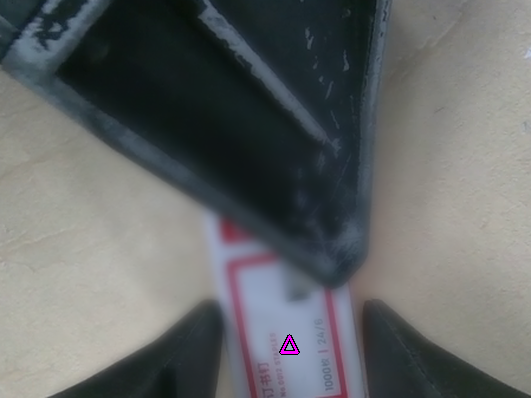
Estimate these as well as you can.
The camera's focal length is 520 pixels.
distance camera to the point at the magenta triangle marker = 14.0 cm
